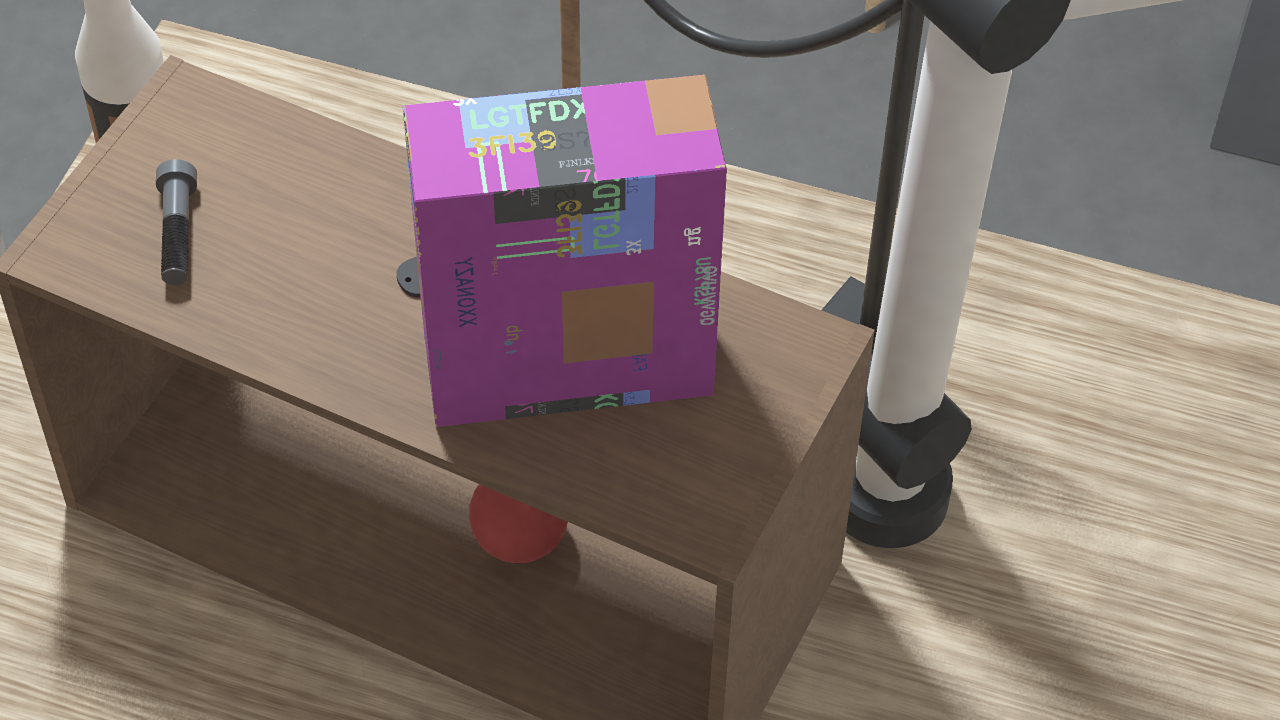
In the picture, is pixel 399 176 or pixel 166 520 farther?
pixel 166 520

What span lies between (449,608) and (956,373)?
15.92 inches

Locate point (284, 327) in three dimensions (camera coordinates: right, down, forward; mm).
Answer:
(-209, -19, 1478)

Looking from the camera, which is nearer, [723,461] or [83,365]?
[723,461]

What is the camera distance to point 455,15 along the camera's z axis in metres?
3.229

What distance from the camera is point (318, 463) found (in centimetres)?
172.0

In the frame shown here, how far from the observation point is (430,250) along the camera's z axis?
1309 millimetres

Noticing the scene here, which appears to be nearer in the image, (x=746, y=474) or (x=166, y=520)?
(x=746, y=474)

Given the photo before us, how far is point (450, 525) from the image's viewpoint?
1.691 meters

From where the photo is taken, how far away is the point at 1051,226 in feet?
9.939

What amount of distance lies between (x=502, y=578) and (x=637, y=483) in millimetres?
278

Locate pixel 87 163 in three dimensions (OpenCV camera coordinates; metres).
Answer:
(-0.341, -0.121, 1.552)

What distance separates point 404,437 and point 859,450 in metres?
0.366

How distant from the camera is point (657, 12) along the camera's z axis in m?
1.665

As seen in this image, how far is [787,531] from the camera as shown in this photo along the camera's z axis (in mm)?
1465

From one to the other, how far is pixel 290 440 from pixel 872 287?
414 millimetres

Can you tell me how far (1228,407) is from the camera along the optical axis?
69.65 inches
